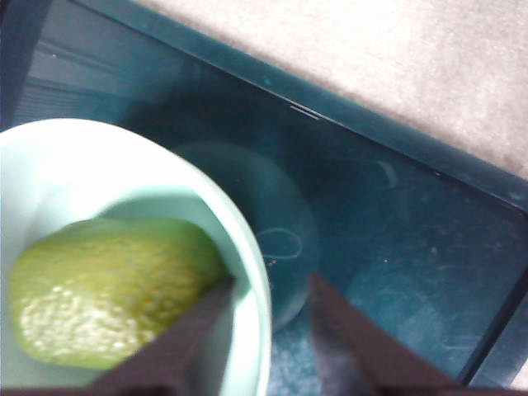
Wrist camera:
Query: How far does the dark tray @ x=413, y=226 sit from the gripper fingertips? Round it. Reply in plain English.
Result: Measured from the fingertips, the dark tray @ x=413, y=226 is 0.06 m away.
Query: Should the arm shift up or down, in the image from its camera, to be aimed at the bowl @ x=70, y=171? Reply in plain English.
Result: As shown by the wrist cam, the gripper reaches the bowl @ x=70, y=171 in aim by moving up.
Query: Is the bowl @ x=70, y=171 leftwards compared to the claw? (yes/no)
Result: yes
